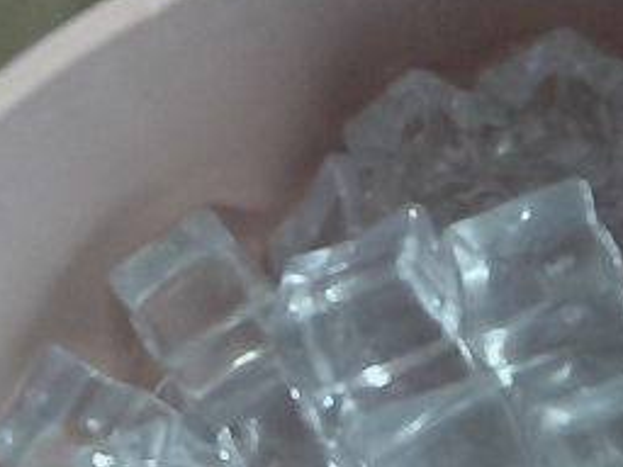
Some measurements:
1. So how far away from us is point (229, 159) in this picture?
6.6 in
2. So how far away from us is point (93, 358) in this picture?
6.7 in
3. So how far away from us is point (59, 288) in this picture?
6.5 in
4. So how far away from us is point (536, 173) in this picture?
6.4 in
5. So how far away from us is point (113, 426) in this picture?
6.3 in
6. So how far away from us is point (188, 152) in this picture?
6.2 in
